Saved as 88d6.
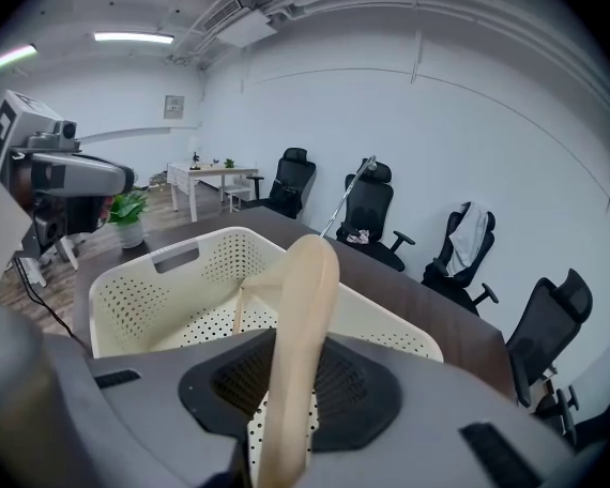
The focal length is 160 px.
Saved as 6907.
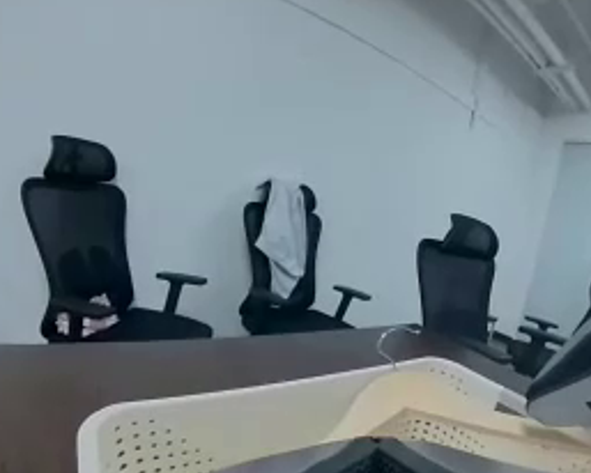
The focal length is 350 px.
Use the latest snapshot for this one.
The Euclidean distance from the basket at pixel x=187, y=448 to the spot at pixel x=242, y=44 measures 1.94m.
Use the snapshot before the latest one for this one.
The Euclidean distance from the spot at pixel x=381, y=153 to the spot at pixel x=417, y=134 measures 0.39m.
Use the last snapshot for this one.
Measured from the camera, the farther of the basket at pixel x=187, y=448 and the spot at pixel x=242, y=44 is the spot at pixel x=242, y=44.
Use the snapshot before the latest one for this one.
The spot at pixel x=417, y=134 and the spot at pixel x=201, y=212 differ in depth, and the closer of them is the spot at pixel x=417, y=134.
